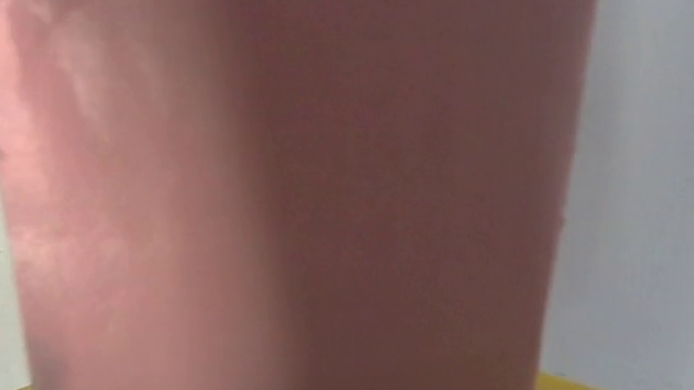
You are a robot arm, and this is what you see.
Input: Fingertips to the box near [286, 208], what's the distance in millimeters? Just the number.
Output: 53
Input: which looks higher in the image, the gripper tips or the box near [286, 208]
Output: the box near [286, 208]
